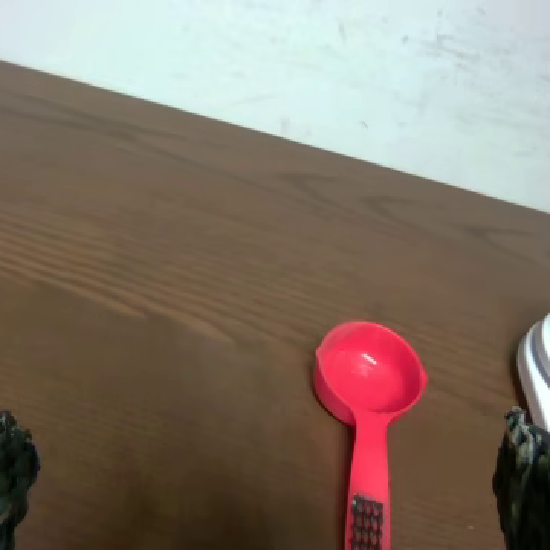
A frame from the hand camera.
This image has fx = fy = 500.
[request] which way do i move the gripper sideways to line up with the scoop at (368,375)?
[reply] Right.
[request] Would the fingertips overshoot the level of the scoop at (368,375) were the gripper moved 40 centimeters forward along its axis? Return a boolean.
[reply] True
